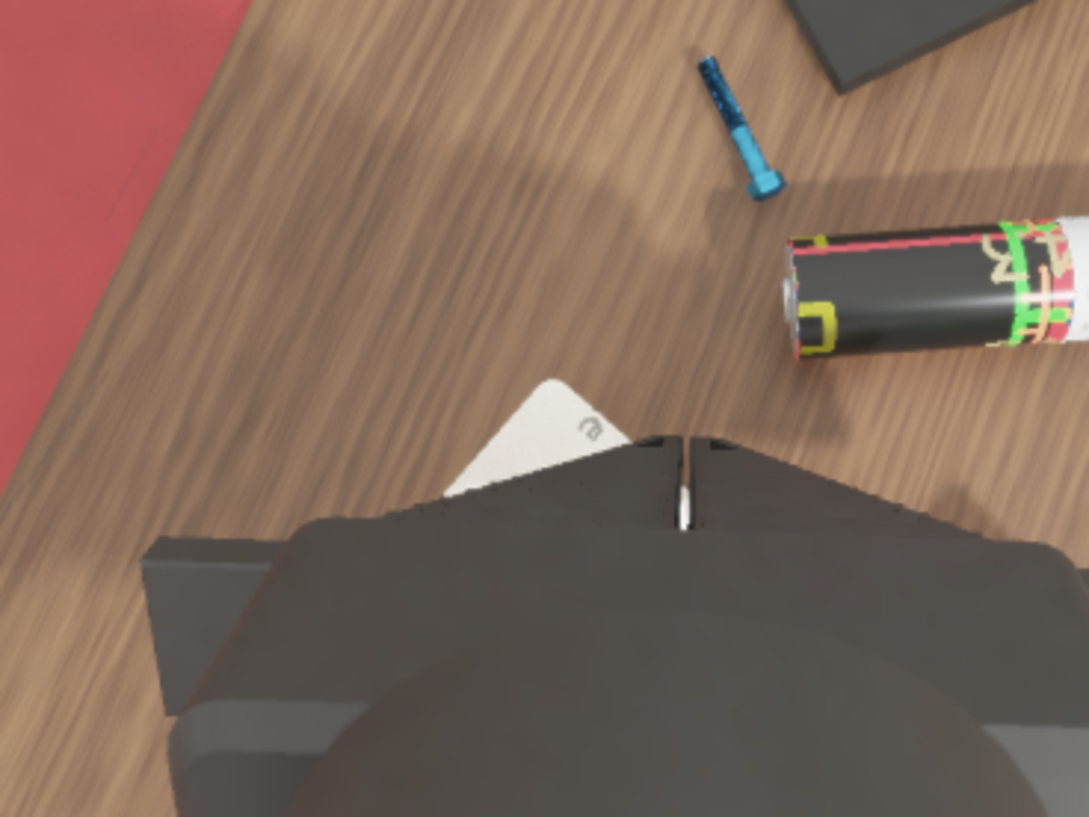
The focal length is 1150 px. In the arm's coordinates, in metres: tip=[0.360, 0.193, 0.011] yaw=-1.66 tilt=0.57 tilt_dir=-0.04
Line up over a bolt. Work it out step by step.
Bolt: pixel (741, 134)
Where the gripper would land: (689, 466)
Gap right in the picture ≈ 0.007 m
Gap up in the picture ≈ 0.060 m
Picture right, in the arm's axes = (cos(yaw), sin(yaw)) = (cos(-1.66), sin(-1.66)) = (-0.089, -0.996)
Picture up, in the arm's axes = (-sin(yaw), cos(yaw)) = (0.996, -0.089)
Move = gap right · picture right + gap up · picture up = 0.007 · (-0.089, -0.996) + 0.060 · (0.996, -0.089) = (0.059, -0.012) m
Goal = tip + move = (0.360, 0.193) + (0.059, -0.012) = (0.419, 0.181) m
Length of the move = √(0.059² + (-0.012)²) = 0.060 m
Already lined up (within 0.02 m)? 0.060 ≥ 0.02, so no
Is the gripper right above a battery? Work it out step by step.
Battery: pixel (1001, 282)
Where the gripper would land: (689, 466)
Gap right in the picture ≈ 0.050 m
Gap up in the picture ≈ 0.030 m
Picture right, in the arm's axes = (cos(yaw), sin(yaw)) = (cos(-1.66), sin(-1.66)) = (-0.089, -0.996)
Picture up, in the arm's axes = (-sin(yaw), cos(yaw)) = (0.996, -0.089)
Move = gap right · picture right + gap up · picture up = 0.050 · (-0.089, -0.996) + 0.030 · (0.996, -0.089) = (0.025, -0.052) m
Goal = tip + move = (0.360, 0.193) + (0.025, -0.052) = (0.385, 0.141) m
Length of the move = √(0.025² + (-0.052)²) = 0.058 m
Lined up (within 0.02 m)? 0.058 ≥ 0.02, so no
